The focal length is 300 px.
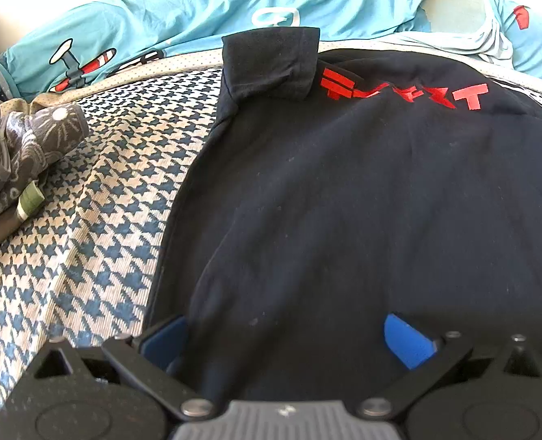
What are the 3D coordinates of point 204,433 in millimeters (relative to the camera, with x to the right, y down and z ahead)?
(-15, 44, 50)

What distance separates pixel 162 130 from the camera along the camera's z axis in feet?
0.953

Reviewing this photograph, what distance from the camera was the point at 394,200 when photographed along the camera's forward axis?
19.2 centimetres

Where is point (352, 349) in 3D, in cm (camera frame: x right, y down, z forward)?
(3.8, 6.0, 12.8)

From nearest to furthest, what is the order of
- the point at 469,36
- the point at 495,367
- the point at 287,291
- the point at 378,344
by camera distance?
1. the point at 495,367
2. the point at 378,344
3. the point at 287,291
4. the point at 469,36

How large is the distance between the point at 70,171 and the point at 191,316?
0.779 ft

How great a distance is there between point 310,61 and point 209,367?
0.862 ft

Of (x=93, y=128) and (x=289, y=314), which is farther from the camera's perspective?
(x=93, y=128)

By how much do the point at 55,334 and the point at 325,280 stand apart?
0.545 ft

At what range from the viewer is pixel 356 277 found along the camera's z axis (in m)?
0.156

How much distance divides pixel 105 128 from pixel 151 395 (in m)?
0.339

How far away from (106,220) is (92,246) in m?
0.026

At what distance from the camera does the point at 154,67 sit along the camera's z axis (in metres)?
0.404

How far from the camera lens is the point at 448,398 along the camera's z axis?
0.053 meters

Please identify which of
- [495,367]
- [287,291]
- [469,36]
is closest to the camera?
[495,367]

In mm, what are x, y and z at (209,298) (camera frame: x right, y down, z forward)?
(-33, 41, 153)

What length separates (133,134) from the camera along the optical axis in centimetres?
29.1

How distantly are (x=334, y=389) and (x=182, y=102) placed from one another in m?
0.329

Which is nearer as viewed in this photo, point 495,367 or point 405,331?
point 495,367

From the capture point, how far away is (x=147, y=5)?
0.373m

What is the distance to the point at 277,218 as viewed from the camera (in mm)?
188

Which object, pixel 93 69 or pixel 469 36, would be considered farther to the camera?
pixel 93 69

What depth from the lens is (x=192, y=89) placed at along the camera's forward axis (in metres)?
0.350
